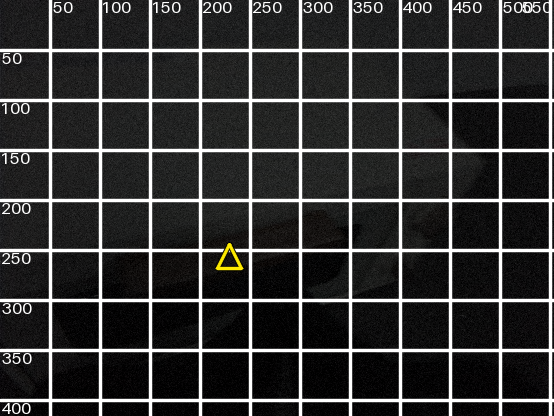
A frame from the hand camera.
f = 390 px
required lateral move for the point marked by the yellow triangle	left
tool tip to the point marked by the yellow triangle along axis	0.098 m
